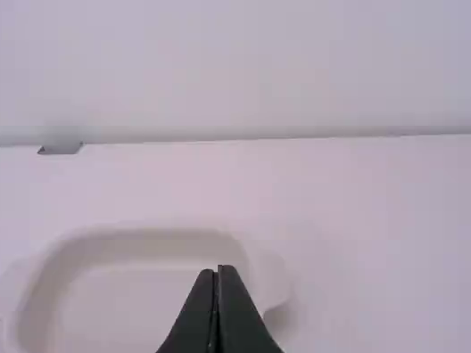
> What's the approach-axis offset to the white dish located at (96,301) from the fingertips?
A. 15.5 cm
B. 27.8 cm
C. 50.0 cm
A. 15.5 cm
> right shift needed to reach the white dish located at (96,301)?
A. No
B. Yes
A. No
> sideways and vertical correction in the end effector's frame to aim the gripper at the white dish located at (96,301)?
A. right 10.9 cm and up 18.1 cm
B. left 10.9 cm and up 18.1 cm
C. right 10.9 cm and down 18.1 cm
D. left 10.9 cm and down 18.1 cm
D. left 10.9 cm and down 18.1 cm
